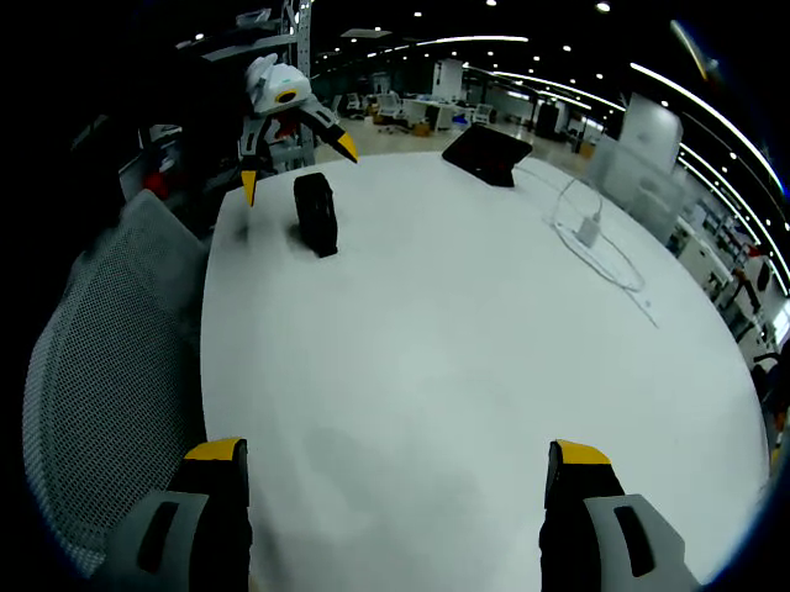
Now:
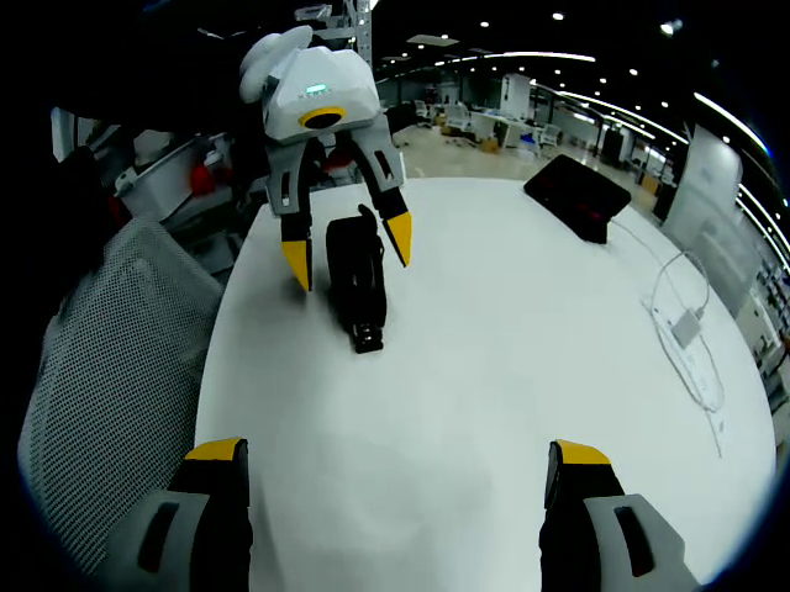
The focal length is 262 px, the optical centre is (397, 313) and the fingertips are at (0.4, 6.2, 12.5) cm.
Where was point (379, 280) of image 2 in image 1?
[331, 210]
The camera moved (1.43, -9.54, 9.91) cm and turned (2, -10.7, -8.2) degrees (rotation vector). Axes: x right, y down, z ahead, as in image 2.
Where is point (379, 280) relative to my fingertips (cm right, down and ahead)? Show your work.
Same point in image 1: (331, 210)
Lens distortion: too large to triangulate
Depth ≈ 20.9 cm
Right of the camera = (x - centre x) × depth / focal length = (379 - 397) × 20.9 / 262 = -1.4 cm
Down from the camera = (y - centre y) × depth / focal length = (280 - 313) × 20.9 / 262 = -2.6 cm
Offset = (right, down, depth) - fingertips = (-1.4, -2.6, 20.9) - (0.4, 6.2, 12.5) = (-1.8, -8.8, 8.4) cm
Is that point where the fingertips would close? no
